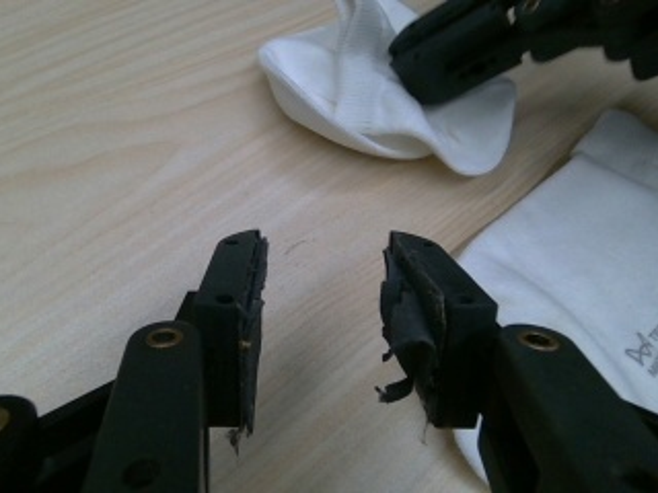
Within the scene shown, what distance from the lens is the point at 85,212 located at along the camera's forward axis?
0.14 metres

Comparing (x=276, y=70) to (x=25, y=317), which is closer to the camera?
(x=25, y=317)

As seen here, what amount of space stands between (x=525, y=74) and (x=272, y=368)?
7.37 inches

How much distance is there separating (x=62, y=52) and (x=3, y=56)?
0.02m

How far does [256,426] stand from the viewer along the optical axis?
0.12 metres

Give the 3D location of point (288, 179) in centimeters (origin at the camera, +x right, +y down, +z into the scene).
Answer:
(-1.5, -2.4, 16.2)

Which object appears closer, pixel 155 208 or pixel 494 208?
pixel 155 208

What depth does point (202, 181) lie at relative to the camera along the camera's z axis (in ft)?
0.50

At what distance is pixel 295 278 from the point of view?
0.14m

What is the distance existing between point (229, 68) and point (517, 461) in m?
0.17

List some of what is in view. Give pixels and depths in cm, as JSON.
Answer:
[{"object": "flat sock", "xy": [611, 268], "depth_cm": 17.0}]

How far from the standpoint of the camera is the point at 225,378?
76 millimetres

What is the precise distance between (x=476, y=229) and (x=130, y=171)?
12.5 centimetres

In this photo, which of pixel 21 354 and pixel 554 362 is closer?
pixel 554 362

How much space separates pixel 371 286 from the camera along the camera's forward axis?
0.479 feet

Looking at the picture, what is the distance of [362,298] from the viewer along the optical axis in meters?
0.14

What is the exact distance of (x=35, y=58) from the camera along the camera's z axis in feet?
0.55

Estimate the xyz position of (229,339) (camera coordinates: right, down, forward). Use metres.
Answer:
(-0.017, 0.016, 0.074)
